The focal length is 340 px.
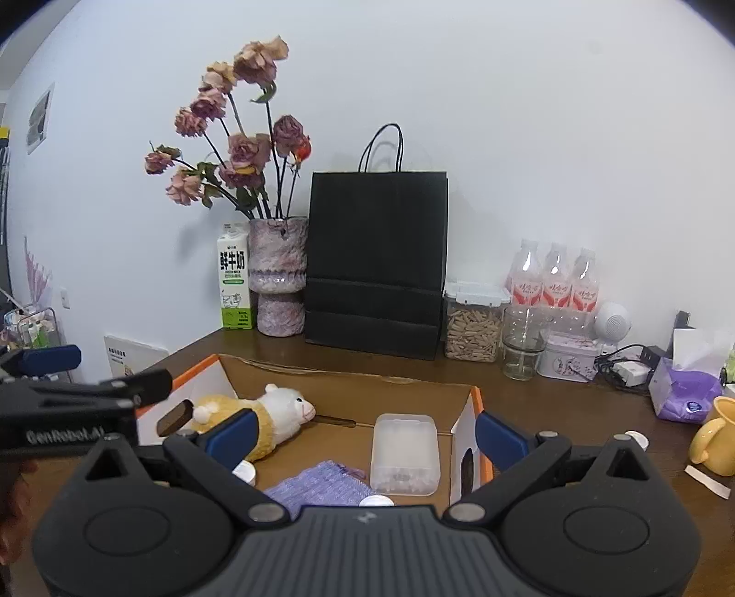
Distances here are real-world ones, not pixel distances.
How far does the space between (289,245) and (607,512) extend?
0.645m

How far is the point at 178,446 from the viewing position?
0.077 m

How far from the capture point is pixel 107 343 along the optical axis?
3.531 ft

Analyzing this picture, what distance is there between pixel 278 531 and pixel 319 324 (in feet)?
1.997

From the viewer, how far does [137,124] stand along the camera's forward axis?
755 millimetres

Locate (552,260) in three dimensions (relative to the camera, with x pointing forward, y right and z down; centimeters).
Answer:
(58.0, 35.3, -13.6)

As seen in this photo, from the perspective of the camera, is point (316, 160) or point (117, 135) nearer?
point (316, 160)

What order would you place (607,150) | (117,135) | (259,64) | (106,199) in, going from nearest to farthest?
(259,64)
(607,150)
(117,135)
(106,199)

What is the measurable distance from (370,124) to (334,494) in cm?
66.0

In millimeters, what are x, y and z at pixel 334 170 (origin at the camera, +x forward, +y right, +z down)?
(661, -73, -338)

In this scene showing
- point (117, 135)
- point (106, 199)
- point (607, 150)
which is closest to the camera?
point (607, 150)

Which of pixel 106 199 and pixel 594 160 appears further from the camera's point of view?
pixel 106 199

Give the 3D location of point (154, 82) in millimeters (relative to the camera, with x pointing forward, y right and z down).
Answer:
(693, -671, -779)

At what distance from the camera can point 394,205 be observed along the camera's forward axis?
1.815 ft

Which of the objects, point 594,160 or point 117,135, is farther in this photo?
point 117,135

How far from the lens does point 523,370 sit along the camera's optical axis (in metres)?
0.538

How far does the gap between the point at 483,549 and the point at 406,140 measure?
70.0 cm

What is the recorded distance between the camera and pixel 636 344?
0.543 meters

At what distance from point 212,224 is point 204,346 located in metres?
0.345

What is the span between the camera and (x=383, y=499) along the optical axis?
10.95 inches

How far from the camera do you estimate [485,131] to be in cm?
55.6

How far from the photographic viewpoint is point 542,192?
563 millimetres

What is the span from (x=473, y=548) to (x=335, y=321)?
1.977 feet
